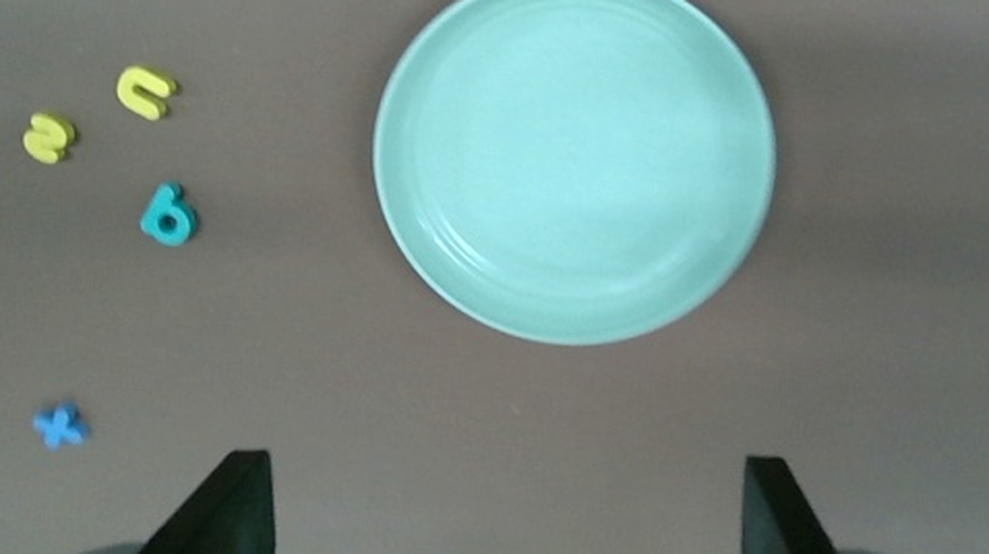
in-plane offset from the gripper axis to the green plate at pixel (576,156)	right 0.02 meters, then up 0.04 meters
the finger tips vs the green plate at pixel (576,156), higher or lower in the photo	lower
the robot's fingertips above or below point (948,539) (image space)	above
